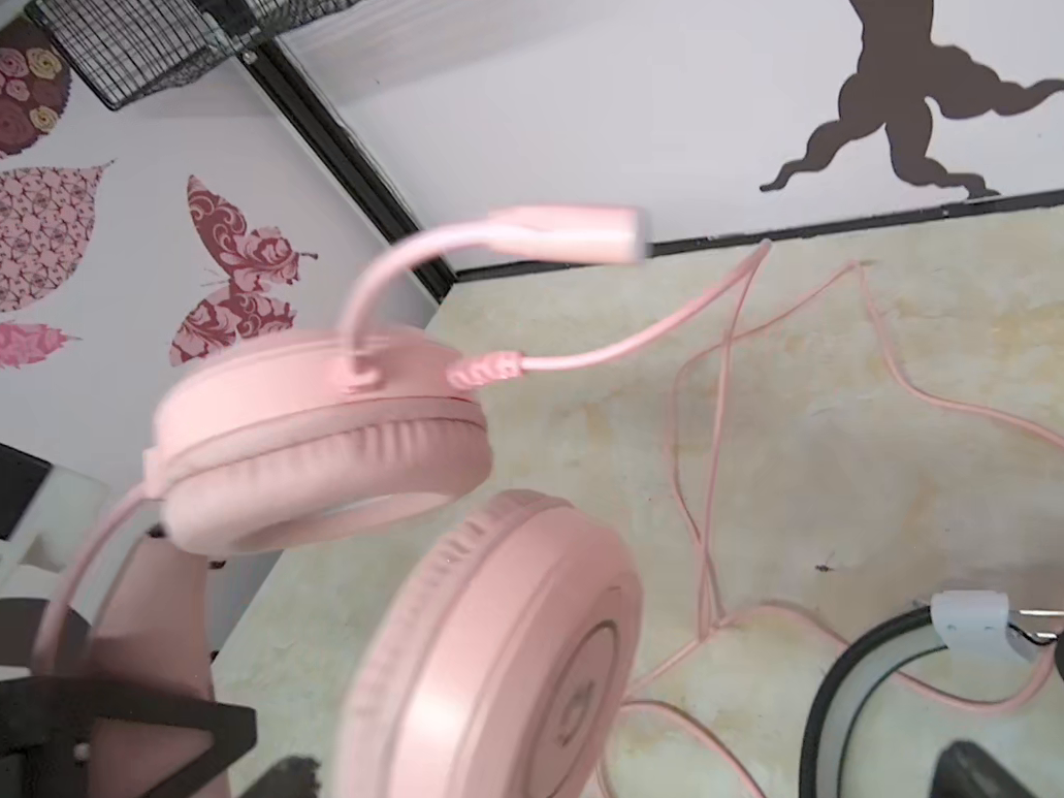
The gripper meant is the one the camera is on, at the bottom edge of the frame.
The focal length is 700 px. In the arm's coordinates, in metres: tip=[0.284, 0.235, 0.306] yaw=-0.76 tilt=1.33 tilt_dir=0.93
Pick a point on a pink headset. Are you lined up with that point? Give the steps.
Pink headset: at (319, 435)
Spot straight below the gripper: below the image
Error right in the image ≈ -0.090 m
Error up in the image ≈ 0.101 m
Image right, in the arm's axes = (cos(yaw), sin(yaw)) = (cos(-0.76), sin(-0.76)) = (0.725, -0.689)
Image up, in the arm's axes = (-sin(yaw), cos(yaw)) = (0.689, 0.725)
Move = error right * image right + error up * image up = -0.090 * (0.725, -0.689) + 0.101 * (0.689, 0.725) = (0.004, 0.135) m
Goal = tip + move = (0.284, 0.235) + (0.004, 0.135) = (0.288, 0.370) m
Length of the move = sqrt(0.004^2 + 0.135^2) = 0.135 m
Lined up (within 0.02 m)? 0.135 >= 0.02, so no
